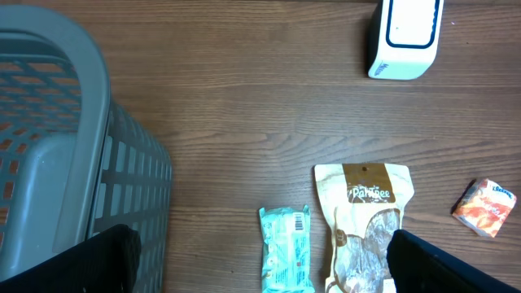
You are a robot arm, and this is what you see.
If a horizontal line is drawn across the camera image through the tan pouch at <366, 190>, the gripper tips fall below it.
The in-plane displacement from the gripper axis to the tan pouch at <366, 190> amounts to 15.5 centimeters to the right and 15.7 centimeters down.
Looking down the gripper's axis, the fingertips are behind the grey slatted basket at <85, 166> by 4.2 centimeters.
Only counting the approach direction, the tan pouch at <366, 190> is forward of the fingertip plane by 25.2 centimeters.
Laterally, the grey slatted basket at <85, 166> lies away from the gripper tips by 8.7 centimeters to the left.
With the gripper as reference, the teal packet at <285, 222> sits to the right.
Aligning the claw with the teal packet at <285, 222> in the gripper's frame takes 3.5 centimeters to the right and 20.2 centimeters down.
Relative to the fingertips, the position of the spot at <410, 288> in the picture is lower.
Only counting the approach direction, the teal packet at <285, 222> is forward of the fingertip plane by 23.5 centimeters.
